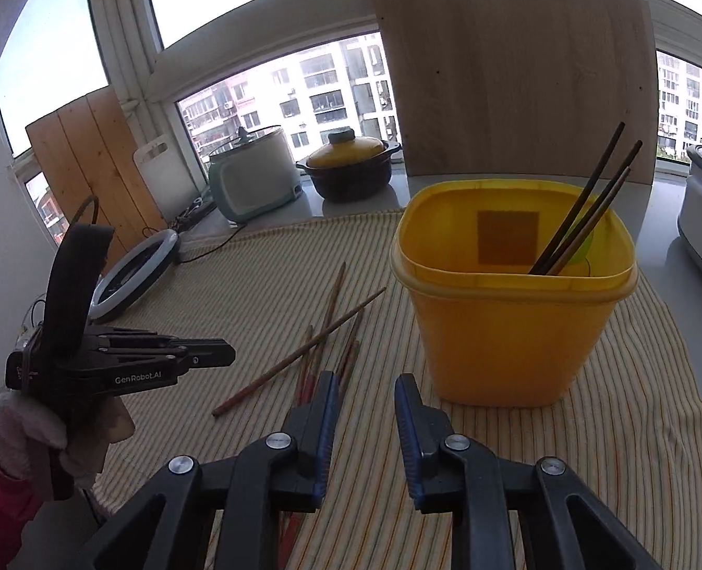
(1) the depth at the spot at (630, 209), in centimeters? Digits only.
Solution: 37.7
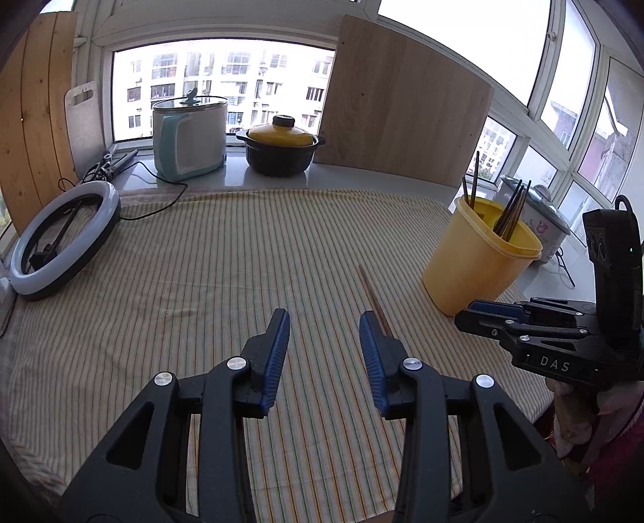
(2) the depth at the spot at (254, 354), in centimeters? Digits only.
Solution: 8.2
